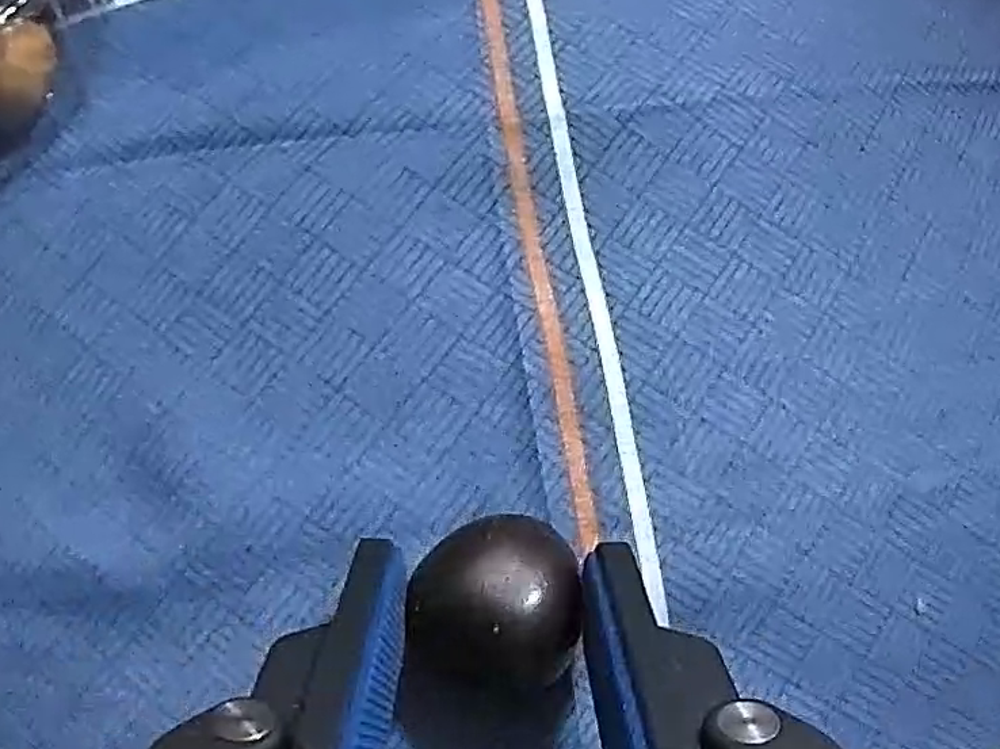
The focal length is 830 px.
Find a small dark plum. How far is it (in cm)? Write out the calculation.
Pixel: (495, 597)
Opposite edges: (493, 516), (493, 686)
Apparent size = 686 - 516 = 170 px
Actual size ~ 2.6 cm
Depth = focal length * actual size / apparent size = 830 * 2.6 / 170 = 12.7 cm
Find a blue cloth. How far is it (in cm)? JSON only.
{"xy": [789, 243], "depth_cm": 16.0}
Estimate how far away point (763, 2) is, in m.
0.179
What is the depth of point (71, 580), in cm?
13.4
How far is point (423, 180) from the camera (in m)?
0.161
